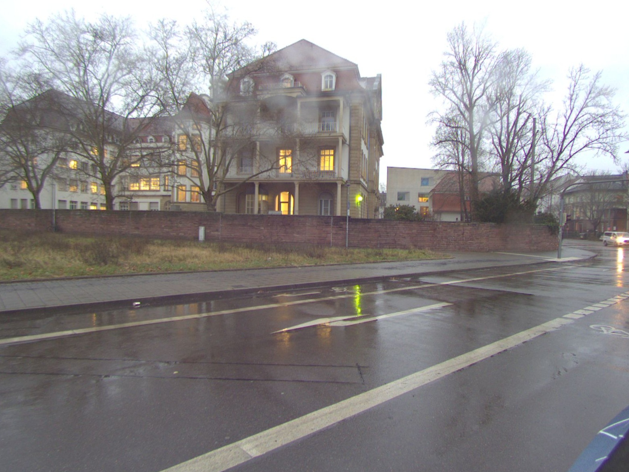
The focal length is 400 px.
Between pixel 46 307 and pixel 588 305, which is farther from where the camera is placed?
pixel 588 305

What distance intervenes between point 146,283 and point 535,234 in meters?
35.4

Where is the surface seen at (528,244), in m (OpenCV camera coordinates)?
(18.39, 0.68, 35.60)

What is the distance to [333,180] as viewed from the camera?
1698 inches

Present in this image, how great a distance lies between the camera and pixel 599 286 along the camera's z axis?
1307cm

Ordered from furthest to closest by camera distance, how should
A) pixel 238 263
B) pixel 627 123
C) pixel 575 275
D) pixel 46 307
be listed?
1. pixel 627 123
2. pixel 575 275
3. pixel 238 263
4. pixel 46 307

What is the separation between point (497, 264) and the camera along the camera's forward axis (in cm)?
2020

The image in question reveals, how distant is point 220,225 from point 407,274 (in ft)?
69.1

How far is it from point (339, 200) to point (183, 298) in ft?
106

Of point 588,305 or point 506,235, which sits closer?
point 588,305

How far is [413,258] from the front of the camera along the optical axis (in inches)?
794

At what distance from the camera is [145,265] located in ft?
39.6

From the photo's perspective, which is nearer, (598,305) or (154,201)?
(598,305)

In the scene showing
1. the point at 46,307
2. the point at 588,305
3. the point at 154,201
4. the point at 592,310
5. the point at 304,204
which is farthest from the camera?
the point at 154,201

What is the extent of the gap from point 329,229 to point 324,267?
627 inches

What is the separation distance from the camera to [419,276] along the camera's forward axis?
1519 cm

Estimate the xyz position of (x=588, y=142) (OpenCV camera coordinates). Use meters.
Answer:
(21.89, -7.18, 33.31)

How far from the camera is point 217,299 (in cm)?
875

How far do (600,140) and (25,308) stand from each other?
39313 millimetres

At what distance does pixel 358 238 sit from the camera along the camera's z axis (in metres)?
30.8

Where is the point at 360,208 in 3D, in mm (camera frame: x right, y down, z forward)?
(4961, -2843, 43738)

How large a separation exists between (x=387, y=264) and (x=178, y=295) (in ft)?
33.7

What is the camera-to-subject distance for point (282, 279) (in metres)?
11.4
